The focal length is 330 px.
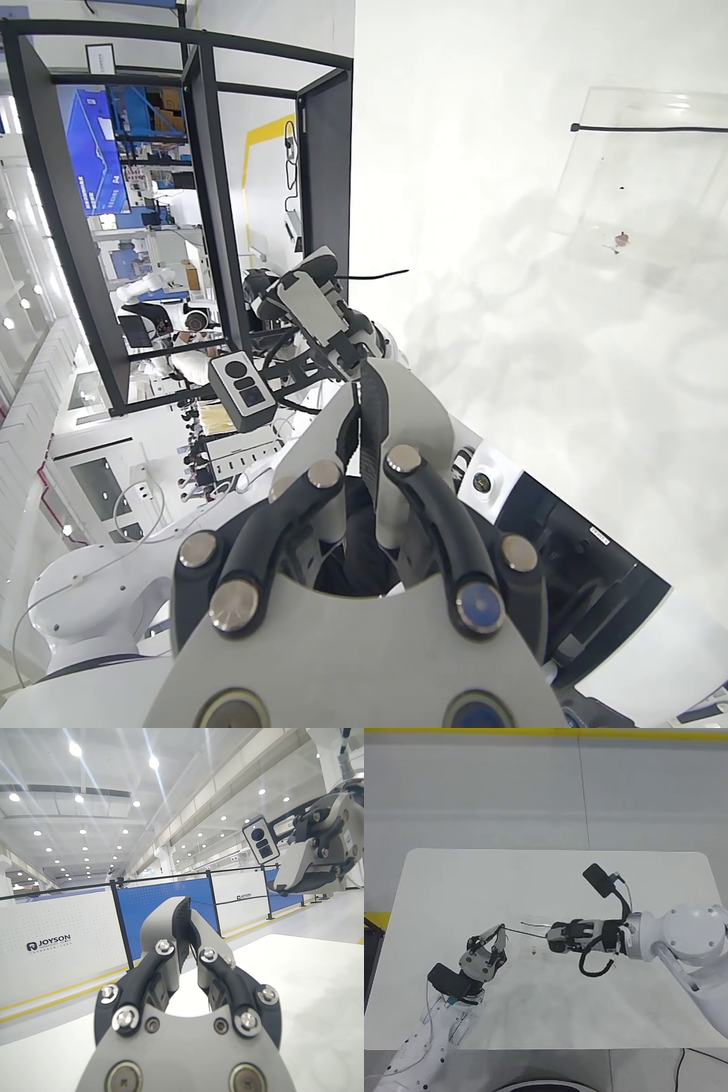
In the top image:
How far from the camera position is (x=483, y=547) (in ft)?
0.219

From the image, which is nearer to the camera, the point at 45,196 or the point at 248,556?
the point at 248,556

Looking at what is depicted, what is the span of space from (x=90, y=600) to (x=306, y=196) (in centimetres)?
97.0

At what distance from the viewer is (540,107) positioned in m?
0.266

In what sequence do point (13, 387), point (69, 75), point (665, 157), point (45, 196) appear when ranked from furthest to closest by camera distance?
point (13, 387) > point (69, 75) > point (45, 196) > point (665, 157)

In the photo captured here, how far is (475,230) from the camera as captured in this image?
35.3 centimetres

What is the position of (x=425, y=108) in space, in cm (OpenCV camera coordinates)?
(6.9, -28.8, 36.8)

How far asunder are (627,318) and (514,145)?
0.184m

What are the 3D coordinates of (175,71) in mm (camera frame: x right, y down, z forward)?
(-1902, -2920, 3152)

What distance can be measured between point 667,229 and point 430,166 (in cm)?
25.6

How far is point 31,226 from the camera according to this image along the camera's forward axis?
4001mm

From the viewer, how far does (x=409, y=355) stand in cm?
50.8

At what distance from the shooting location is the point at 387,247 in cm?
49.1

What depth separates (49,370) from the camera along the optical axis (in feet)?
13.810

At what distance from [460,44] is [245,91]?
2.916 feet

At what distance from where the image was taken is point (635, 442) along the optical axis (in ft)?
0.864

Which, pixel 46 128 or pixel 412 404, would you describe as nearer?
pixel 412 404

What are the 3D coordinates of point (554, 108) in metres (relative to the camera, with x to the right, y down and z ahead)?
(0.155, -0.207, 0.256)

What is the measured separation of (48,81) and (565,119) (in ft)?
3.427

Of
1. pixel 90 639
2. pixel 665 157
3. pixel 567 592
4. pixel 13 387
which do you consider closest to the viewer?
pixel 665 157

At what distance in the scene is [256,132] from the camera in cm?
252.8

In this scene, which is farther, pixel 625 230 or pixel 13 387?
pixel 13 387

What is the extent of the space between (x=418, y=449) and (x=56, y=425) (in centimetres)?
561.8
